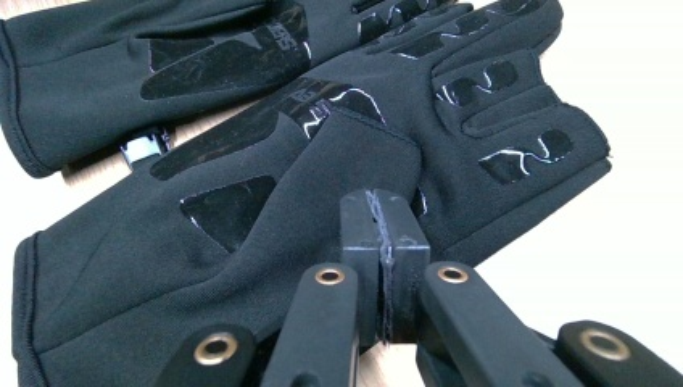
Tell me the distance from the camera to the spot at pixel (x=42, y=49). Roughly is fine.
Roughly 17 centimeters from the viewpoint.
